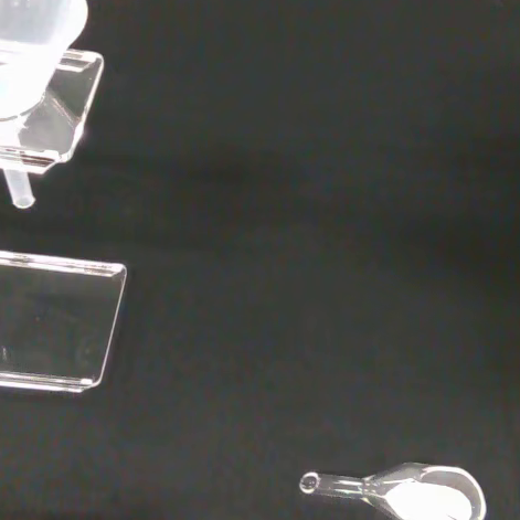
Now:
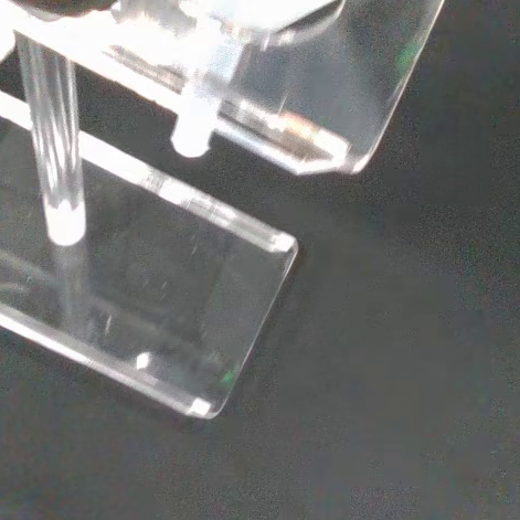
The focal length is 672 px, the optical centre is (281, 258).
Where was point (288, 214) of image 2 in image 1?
[117, 249]
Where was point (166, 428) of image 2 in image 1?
[64, 405]
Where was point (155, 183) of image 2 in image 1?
[14, 258]
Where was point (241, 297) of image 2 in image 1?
[96, 310]
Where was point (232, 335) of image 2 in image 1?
[96, 335]
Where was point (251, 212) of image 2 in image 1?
[89, 255]
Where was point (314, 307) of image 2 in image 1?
[151, 300]
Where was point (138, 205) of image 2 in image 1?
[6, 275]
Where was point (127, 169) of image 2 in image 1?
out of view
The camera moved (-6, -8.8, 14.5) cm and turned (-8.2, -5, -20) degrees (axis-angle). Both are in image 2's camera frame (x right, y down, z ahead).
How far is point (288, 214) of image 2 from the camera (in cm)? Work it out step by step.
Match in image 1: (117, 249)
Lens distortion: small
Corrected for the turn = (117, 249) rotated by (8.2, 5, 20) degrees = (204, 109)
Shift in y = 109 − 214 = -105 px
Pixels from centre = 109 − 258 = -149 px
Depth = (focal length × move down − pixels from centre × move ahead) ÷ shift = (672 × (-8.8) − (-149) × 14.5) ÷ (-105) = (-5913.6 − (-2160.5)) ÷ (-105) = -3753.1 ÷ (-105) = 35.7 cm
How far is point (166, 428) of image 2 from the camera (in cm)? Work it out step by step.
Match in image 1: (64, 405)
Lens distortion: small
Corrected for the turn = (64, 405) rotated by (8.2, 5, 20) degrees = (109, 237)
Shift in y = 237 − 428 = -191 px
Pixels from centre = 237 − 258 = -21 px
Depth = (focal length × move down − pixels from centre × move ahead) ÷ shift = (672 × (-8.8) − (-21) × 14.5) ÷ (-191) = (-5913.6 − (-304.5)) ÷ (-191) = -5609.1 ÷ (-191) = 29.4 cm
